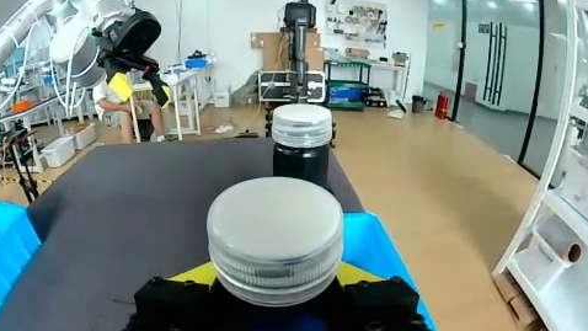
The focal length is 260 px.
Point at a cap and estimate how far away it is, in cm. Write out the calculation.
Pixel: (300, 124)
Edge pixels: (272, 126), (331, 126)
Size in pixels = 331 - 272 = 59 px
Physical size ≈ 3.9 cm
Depth = focal length · physical size / size in pixels = 260 · 3.9 / 59 = 17.2 cm
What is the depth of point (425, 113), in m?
3.884
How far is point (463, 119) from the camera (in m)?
3.384
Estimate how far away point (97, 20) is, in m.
0.328
